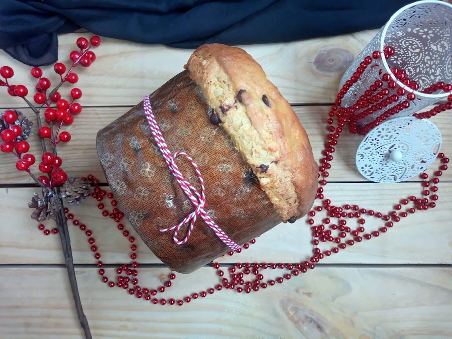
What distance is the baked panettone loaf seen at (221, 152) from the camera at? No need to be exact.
36 cm
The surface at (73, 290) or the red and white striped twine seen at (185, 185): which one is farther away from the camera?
the surface at (73, 290)
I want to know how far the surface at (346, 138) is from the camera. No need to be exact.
48 cm
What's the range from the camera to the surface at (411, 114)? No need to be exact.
44 cm
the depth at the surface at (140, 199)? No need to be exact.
37 cm
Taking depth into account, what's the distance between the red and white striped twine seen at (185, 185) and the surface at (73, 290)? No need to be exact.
20 cm
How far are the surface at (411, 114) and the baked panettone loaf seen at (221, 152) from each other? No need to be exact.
19 cm
